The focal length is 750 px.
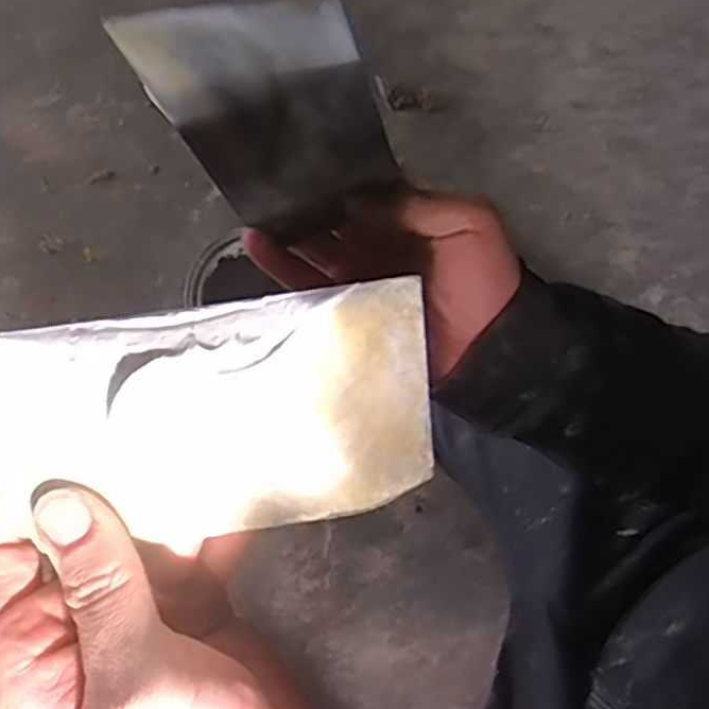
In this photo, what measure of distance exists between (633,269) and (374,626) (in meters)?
0.552

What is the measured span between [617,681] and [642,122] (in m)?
0.789

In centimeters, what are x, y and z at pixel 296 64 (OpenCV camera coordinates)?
(-2.1, -10.5, 27.6)

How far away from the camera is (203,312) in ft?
0.676

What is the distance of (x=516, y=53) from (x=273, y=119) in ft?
2.709

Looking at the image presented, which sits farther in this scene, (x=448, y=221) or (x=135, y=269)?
(x=135, y=269)

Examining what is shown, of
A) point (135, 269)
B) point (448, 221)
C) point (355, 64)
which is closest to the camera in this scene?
point (355, 64)

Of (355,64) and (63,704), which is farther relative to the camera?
(355,64)

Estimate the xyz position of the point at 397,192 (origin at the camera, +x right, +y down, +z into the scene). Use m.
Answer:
(0.020, -0.074, 0.348)

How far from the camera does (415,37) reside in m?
1.004

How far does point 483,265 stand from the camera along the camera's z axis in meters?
0.358

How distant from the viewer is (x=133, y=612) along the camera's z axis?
0.204 meters

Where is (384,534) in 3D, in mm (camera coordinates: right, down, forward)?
(36, 214, 886)

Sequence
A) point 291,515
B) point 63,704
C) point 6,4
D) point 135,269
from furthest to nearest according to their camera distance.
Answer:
point 6,4, point 135,269, point 291,515, point 63,704

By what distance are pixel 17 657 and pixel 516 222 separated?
903 millimetres

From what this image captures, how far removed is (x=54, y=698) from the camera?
0.198 metres

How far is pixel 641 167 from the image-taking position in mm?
1002

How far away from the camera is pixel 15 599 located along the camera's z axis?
0.699 feet

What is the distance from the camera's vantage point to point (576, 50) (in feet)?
3.327

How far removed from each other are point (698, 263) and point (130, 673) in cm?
96.5

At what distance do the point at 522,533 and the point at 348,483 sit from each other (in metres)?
0.351

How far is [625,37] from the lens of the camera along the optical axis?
1.097 meters

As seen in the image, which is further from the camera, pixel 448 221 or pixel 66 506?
pixel 448 221
